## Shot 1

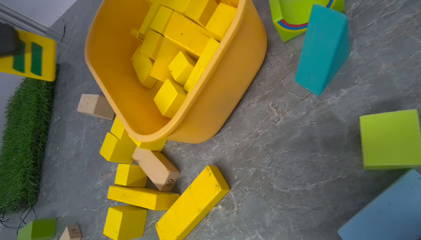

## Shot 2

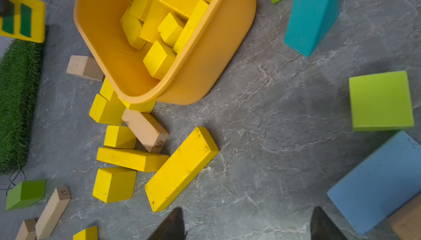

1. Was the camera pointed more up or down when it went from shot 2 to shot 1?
Up.
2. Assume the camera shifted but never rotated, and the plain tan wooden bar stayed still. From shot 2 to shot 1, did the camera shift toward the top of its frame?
Yes.
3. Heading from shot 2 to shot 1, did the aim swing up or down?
Up.
